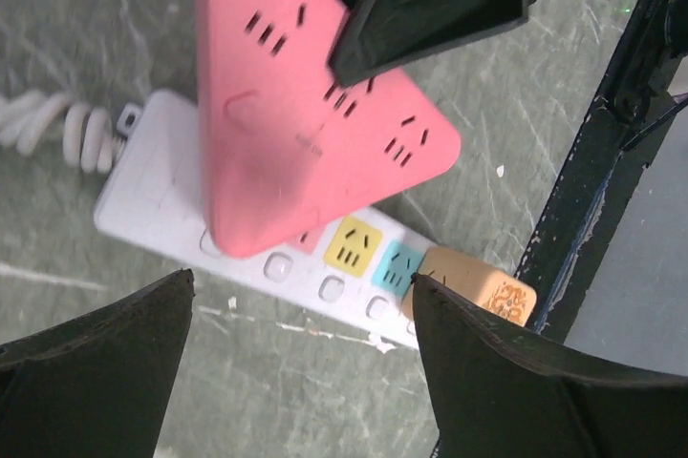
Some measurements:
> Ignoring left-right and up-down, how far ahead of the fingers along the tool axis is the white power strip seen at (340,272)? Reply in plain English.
Looking down the gripper's axis, the fingertips are behind the white power strip seen at (340,272) by 70 mm.
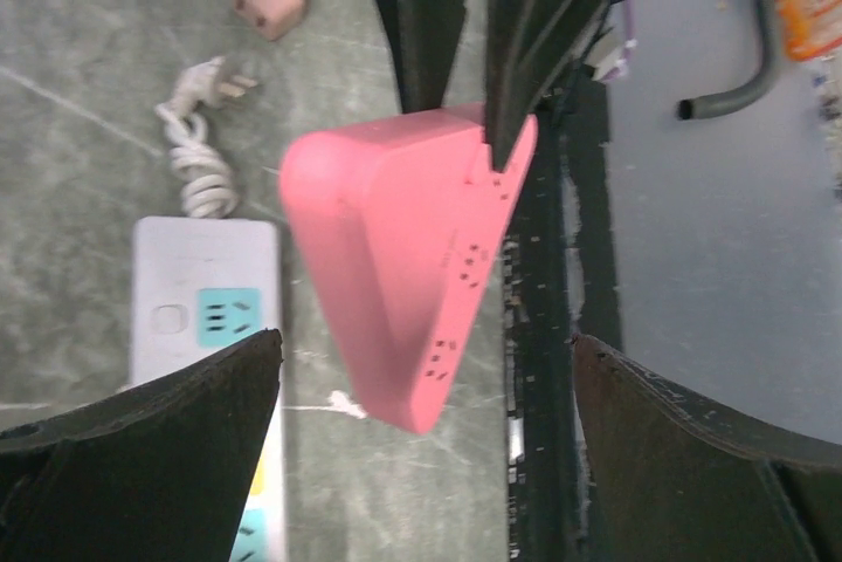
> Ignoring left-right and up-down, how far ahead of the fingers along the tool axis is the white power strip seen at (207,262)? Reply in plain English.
Looking down the gripper's axis, the fingertips are behind the white power strip seen at (207,262) by 115 mm.
